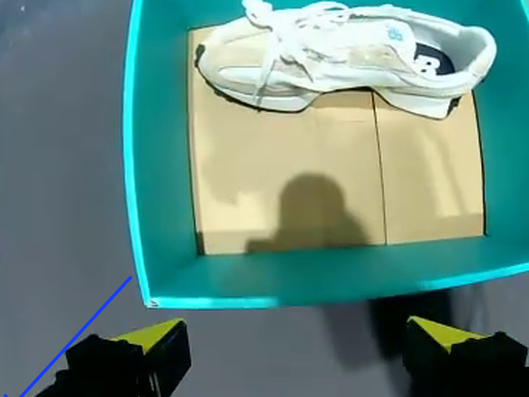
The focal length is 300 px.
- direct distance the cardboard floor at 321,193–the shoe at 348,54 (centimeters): 15.1
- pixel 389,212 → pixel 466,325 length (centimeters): 20.8
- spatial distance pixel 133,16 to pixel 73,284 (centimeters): 34.7
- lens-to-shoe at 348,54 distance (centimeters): 22.7
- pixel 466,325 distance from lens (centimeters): 32.2
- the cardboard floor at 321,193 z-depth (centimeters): 32.4
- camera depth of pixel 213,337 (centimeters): 34.6
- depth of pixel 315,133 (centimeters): 32.3
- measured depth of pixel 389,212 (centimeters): 31.9
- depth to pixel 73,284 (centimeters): 35.8
